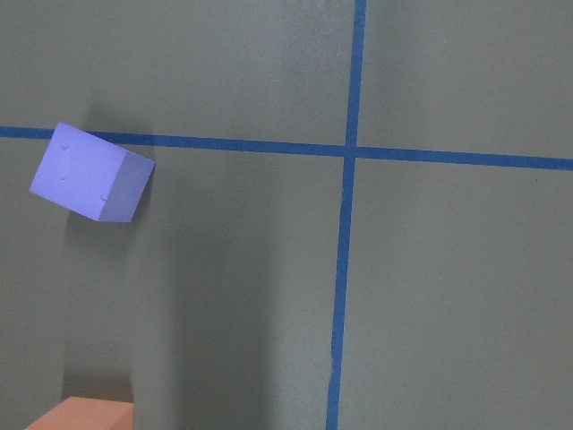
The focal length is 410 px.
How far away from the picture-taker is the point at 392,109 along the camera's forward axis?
14.58 inches

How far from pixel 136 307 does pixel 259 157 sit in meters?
0.177

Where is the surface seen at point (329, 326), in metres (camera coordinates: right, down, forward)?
(0.038, 0.100, 0.366)

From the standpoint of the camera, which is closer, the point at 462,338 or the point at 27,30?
the point at 462,338

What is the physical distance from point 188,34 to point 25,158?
192 millimetres

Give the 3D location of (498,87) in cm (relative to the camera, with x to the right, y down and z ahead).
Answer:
(18.8, -11.2, 36.6)

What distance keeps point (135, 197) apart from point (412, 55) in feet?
0.913

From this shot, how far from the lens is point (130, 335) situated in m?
0.375

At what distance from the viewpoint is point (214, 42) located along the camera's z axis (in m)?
0.381

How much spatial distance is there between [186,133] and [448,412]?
1.115ft

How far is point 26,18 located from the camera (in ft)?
1.282

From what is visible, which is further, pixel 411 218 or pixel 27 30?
pixel 27 30

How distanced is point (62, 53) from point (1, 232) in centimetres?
17.8

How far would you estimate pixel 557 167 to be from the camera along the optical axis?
1.185ft

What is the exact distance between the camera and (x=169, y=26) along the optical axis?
384mm

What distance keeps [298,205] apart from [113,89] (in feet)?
0.669

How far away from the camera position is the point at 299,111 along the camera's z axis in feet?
1.229

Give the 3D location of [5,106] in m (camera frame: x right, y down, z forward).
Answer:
(-0.266, -0.102, 0.389)

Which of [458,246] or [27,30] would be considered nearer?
[458,246]

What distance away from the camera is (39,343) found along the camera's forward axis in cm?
37.9

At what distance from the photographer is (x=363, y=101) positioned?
37.2 centimetres
